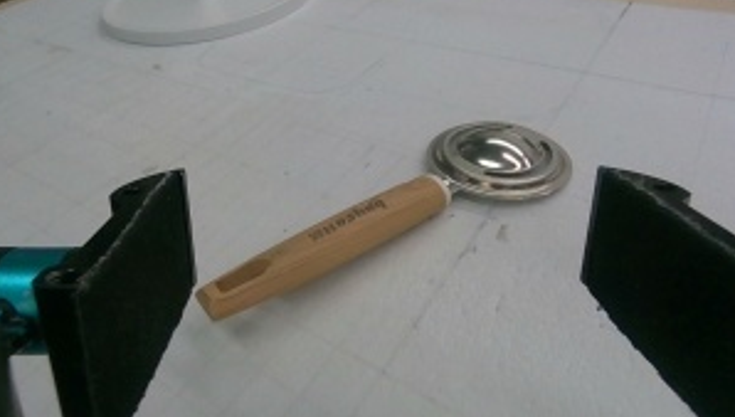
Distance from camera to point (x=314, y=388): does it exceed 50 cm? -> no
From this vantage point, how far off is the spoon at pixel (x=366, y=228) (cm)? Leave out the unit. -> 23.1
Guess how far point (x=287, y=225) is from the lens. (Unit: cm) Leave out the unit. -> 26.3
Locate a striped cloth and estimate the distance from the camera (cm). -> no striped cloth in view
